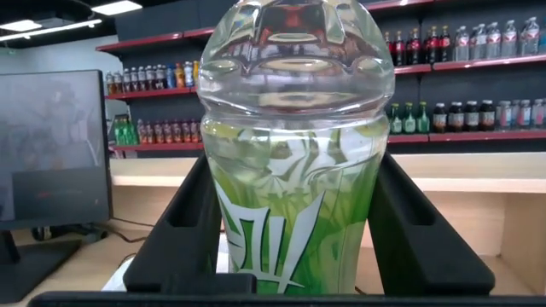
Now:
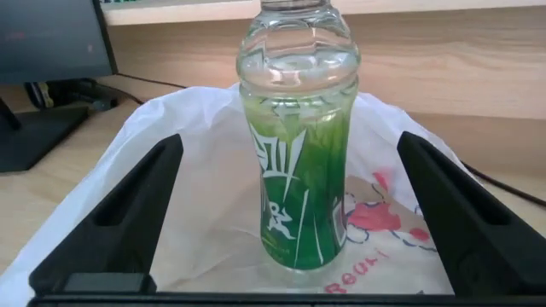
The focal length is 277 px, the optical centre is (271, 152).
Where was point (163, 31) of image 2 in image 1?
hidden
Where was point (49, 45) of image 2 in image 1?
[67, 199]
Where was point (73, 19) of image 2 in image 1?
[89, 182]
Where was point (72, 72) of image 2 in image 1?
[78, 218]
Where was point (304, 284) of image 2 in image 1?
out of view
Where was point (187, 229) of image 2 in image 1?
out of view
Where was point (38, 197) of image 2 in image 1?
out of view
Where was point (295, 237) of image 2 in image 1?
out of view
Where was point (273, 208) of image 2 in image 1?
out of view
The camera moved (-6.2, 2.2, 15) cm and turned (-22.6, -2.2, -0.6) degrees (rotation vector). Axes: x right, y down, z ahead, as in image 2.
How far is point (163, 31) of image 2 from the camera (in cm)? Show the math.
Match in image 1: hidden, so can't triangulate
Depth by eye ≈ 46.1 cm
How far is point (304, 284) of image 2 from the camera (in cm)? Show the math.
Match in image 1: out of view, so can't triangulate
Depth by eye ≈ 22.5 cm
